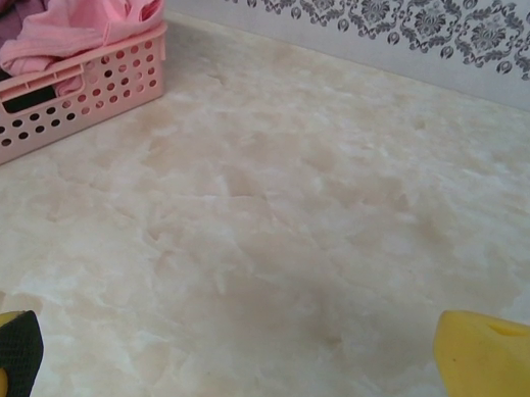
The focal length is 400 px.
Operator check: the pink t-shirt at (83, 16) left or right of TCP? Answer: left
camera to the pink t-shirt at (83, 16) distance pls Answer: 36.4cm
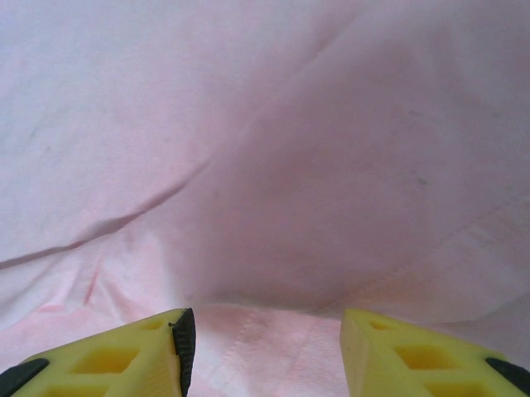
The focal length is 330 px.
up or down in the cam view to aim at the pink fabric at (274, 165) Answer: up
